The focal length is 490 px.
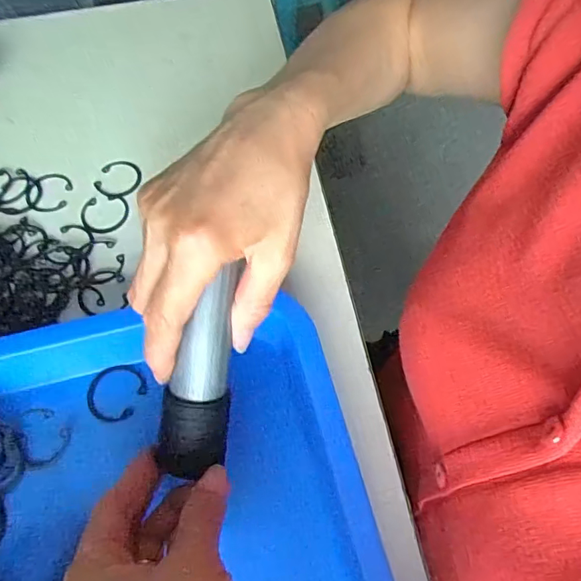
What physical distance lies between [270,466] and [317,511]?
0.131 ft

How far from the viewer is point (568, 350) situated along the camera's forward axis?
0.174 metres

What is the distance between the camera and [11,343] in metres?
0.293

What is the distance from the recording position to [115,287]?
1.131ft

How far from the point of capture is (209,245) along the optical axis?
22.0 cm

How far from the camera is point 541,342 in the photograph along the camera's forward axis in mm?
185

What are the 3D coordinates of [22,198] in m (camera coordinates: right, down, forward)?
(-0.209, -0.071, 0.378)

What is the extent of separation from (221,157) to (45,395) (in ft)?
0.628

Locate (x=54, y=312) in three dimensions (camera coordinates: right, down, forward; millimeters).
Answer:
(-163, 15, 335)

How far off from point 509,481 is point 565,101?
15.4cm

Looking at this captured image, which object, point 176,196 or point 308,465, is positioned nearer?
point 176,196

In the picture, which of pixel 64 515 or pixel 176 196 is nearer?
pixel 176 196

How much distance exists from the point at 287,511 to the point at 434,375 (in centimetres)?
13.6

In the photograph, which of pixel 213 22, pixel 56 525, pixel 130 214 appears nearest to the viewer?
pixel 56 525

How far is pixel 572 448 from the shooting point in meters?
0.166

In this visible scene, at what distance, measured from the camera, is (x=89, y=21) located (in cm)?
44.7

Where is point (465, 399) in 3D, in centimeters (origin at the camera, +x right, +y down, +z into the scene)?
(7.8, 4.9, 21.6)

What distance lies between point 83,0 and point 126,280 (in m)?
0.457

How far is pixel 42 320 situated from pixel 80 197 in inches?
4.06

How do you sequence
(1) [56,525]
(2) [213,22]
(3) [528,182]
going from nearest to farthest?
1. (3) [528,182]
2. (1) [56,525]
3. (2) [213,22]

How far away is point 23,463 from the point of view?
0.289 meters

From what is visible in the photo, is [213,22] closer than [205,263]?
No

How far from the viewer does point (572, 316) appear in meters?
0.177
